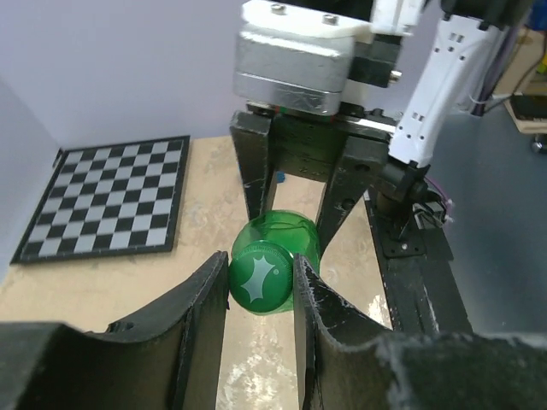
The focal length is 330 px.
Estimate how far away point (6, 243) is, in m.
0.677
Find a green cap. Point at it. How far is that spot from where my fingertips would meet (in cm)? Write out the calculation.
Where the fingertips would meet: pixel (260, 262), depth ≈ 14.8 cm
Green cap: pixel (261, 269), depth ≈ 14.1 cm
Ahead = object depth − fingertip depth = 14.1 − 14.8 = -0.7 cm
Right of the fingertips ≈ 0.1 cm
Down from the fingertips ≈ 0.2 cm
Distance = √(ahead² + right² + down²) = √((-0.7)² + 0.1² + 0.2²) = 0.7 cm
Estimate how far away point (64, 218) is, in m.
0.677
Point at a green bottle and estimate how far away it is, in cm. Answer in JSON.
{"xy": [267, 245], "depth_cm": 14.6}
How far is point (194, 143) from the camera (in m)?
0.804
